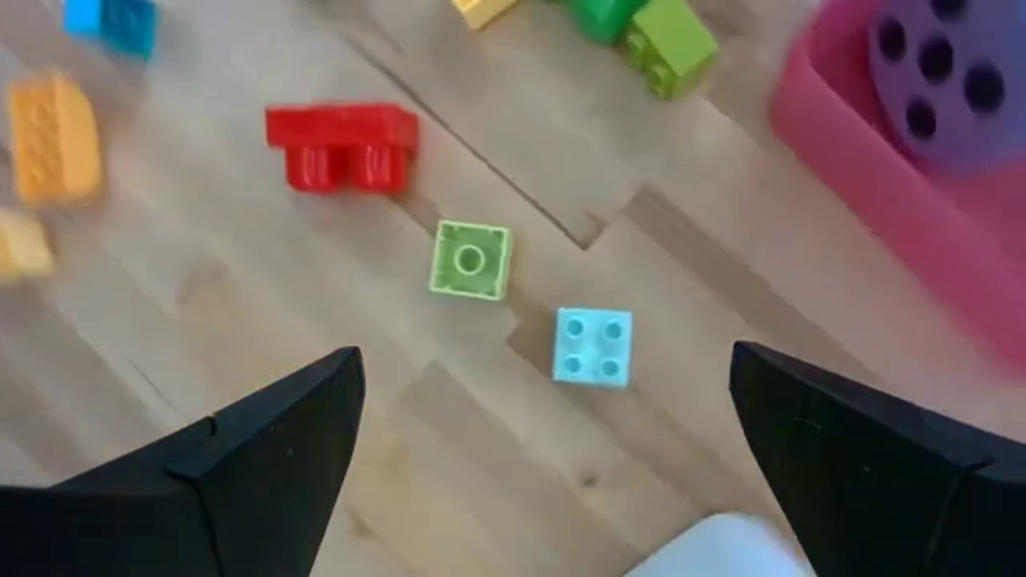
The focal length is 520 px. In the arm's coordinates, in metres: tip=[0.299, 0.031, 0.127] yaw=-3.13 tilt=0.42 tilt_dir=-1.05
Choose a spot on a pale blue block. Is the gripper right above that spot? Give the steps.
Pale blue block: pixel (592, 347)
Where the gripper would land: (594, 328)
Offset right in the image ≈ -0.001 m
Offset up in the image ≈ -0.008 m
Image right, in the arm's axes = (cos(yaw), sin(yaw)) = (cos(-3.13), sin(-3.13)) = (-1.000, -0.012)
Image up, in the arm's axes = (-sin(yaw), cos(yaw)) = (0.012, -1.000)
Move = offset right × image right + offset up × image up = -0.001 × (-1.000, -0.012) + (-0.008) × (0.012, -1.000) = (0.001, 0.008) m
New position = tip + move = (0.299, 0.031) + (0.001, 0.008) = (0.300, 0.039) m
Distance to move = √(0.001² + 0.008²) = 0.008 m
Lined up (within 0.02 m)? 0.008 < 0.02, so yes
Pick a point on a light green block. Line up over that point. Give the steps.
Light green block: pixel (472, 258)
Where the gripper would land: (594, 328)
Offset right in the image ≈ -0.054 m
Offset up in the image ≈ 0.031 m
Image right, in the arm's axes = (cos(yaw), sin(yaw)) = (cos(-3.13), sin(-3.13)) = (-1.000, -0.012)
Image up, in the arm's axes = (-sin(yaw), cos(yaw)) = (0.012, -1.000)
Move = offset right × image right + offset up × image up = -0.054 × (-1.000, -0.012) + 0.031 × (0.012, -1.000) = (0.054, -0.030) m
New position = tip + move = (0.299, 0.031) + (0.054, -0.030) = (0.353, 0.001) m
Distance to move = √(0.054² + (-0.030)²) = 0.062 m
Lined up before the move (within 0.02 m)? 0.062 ≥ 0.02, so no
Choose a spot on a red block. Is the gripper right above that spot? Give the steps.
Red block: pixel (340, 146)
Where the gripper would land: (594, 328)
Offset right in the image ≈ -0.111 m
Offset up in the image ≈ 0.081 m
Image right, in the arm's axes = (cos(yaw), sin(yaw)) = (cos(-3.13), sin(-3.13)) = (-1.000, -0.012)
Image up, in the arm's axes = (-sin(yaw), cos(yaw)) = (0.012, -1.000)
Move = offset right × image right + offset up × image up = -0.111 × (-1.000, -0.012) + 0.081 × (0.012, -1.000) = (0.112, -0.080) m
New position = tip + move = (0.299, 0.031) + (0.112, -0.080) = (0.411, -0.049) m
Distance to move = √(0.112² + (-0.080)²) = 0.138 m
Lined up (within 0.02 m)? 0.138 ≥ 0.02, so no
